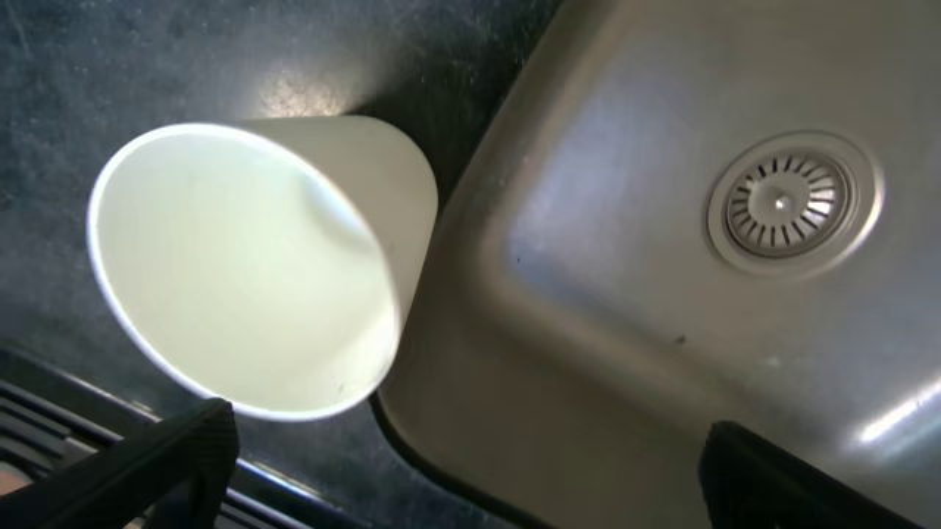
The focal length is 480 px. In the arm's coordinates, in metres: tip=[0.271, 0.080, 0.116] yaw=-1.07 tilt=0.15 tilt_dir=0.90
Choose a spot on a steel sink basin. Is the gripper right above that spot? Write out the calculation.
Steel sink basin: pixel (619, 325)
Going straight down, the gripper lands at: (505, 223)
Offset right in the image ≈ 0.049 m
Offset up in the image ≈ -0.046 m
Image right, in the arm's axes = (cos(yaw), sin(yaw)) = (cos(-1.07), sin(-1.07)) = (0.480, -0.877)
Image up, in the arm's axes = (-sin(yaw), cos(yaw)) = (0.877, 0.480)
Move = offset right × image right + offset up × image up = 0.049 × (0.480, -0.877) + (-0.046) × (0.877, 0.480) = (-0.017, -0.065) m
Goal = tip + move = (0.271, 0.080) + (-0.017, -0.065) = (0.254, 0.015) m
Length of the move = √((-0.017)² + (-0.065)²) = 0.067 m
Lined up (within 0.02 m)? 0.067 ≥ 0.02, so no
